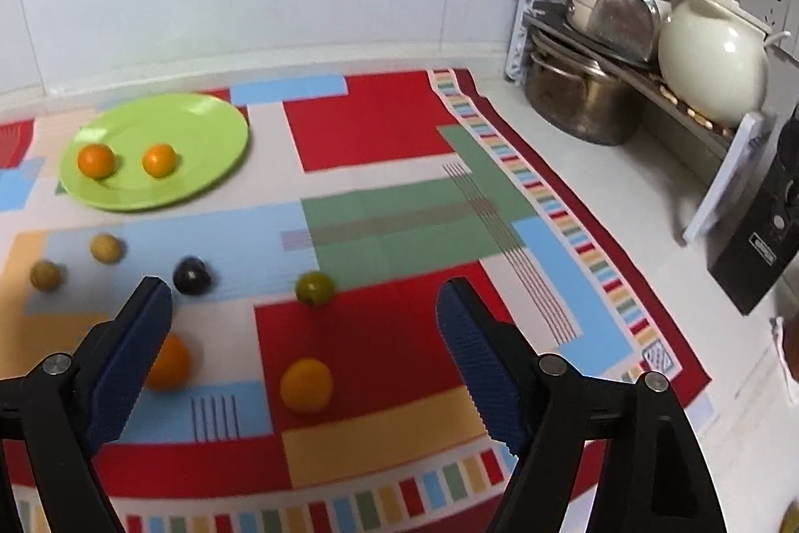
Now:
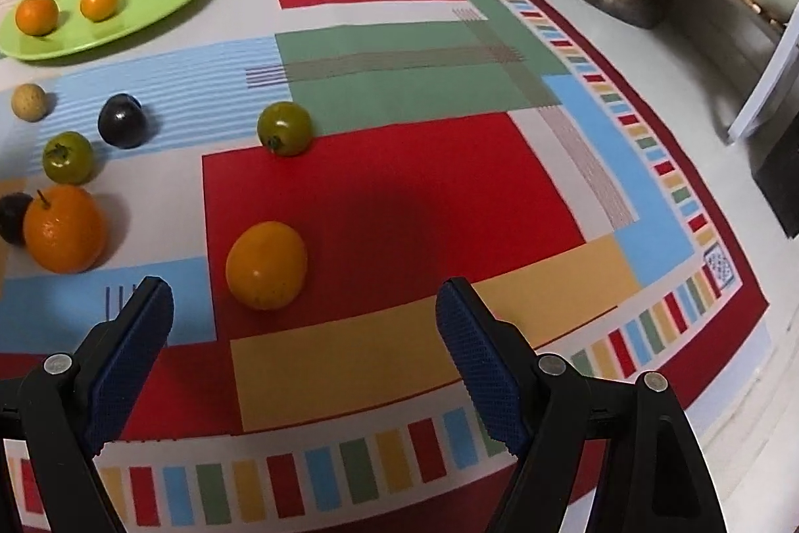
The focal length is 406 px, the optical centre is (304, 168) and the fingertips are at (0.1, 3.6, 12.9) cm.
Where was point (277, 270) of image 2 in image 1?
[313, 387]
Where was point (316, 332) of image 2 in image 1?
[341, 425]
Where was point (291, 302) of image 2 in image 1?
[324, 408]
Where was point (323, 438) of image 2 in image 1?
[344, 490]
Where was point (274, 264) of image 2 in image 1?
[310, 383]
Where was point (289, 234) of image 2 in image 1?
[320, 365]
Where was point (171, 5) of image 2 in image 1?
[216, 171]
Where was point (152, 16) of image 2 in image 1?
[201, 181]
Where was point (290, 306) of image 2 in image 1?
[323, 411]
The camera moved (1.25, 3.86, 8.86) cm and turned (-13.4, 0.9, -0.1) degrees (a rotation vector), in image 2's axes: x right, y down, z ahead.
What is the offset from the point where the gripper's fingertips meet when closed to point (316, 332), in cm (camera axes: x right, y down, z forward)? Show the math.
Match in image 1: (341, 425)
Lens distortion: too large to triangulate
Depth ≈ 15.1 cm
Right of the camera ≈ 0.5 cm
Down from the camera ≈ 6.5 cm
Offset = (right, down, depth) - fingertips = (0.5, 6.5, 15.1) - (0.1, 3.6, 12.9) = (0.4, 2.9, 2.2) cm
Would closing now pinch that exact spot? no
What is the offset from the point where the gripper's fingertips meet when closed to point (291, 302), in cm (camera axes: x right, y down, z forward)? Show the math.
Match in image 1: (324, 408)
Lens distortion: too large to triangulate
Depth ≈ 15.9 cm
Right of the camera ≈ -0.5 cm
Down from the camera ≈ 5.4 cm
Offset = (right, down, depth) - fingertips = (-0.5, 5.4, 15.9) - (0.1, 3.6, 12.9) = (-0.6, 1.8, 3.0) cm
Would closing now pinch that exact spot? no
